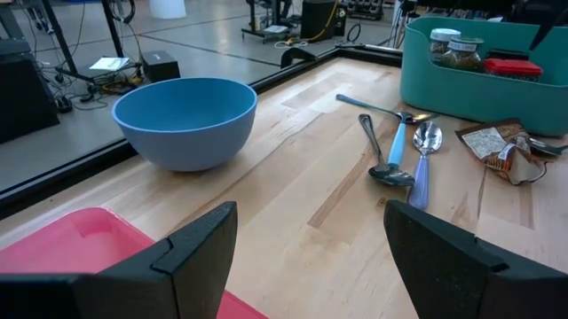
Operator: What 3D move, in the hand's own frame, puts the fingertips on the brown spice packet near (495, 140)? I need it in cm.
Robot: 25.4 cm to the right, then 4.2 cm down, then 25.3 cm forward
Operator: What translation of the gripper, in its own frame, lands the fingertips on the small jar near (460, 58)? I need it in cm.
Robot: 24.6 cm to the right, then 5.5 cm up, then 35.4 cm forward
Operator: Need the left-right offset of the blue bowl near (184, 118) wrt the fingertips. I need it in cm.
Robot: 14.5 cm to the left
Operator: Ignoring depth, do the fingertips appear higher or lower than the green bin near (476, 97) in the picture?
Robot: lower
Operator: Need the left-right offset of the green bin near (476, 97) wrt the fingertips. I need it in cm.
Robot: 26.1 cm to the right
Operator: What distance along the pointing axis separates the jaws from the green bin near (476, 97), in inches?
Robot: 12.7 in
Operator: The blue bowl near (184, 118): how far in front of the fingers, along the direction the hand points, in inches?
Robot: 10.8 in
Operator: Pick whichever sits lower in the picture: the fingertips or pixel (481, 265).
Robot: pixel (481, 265)
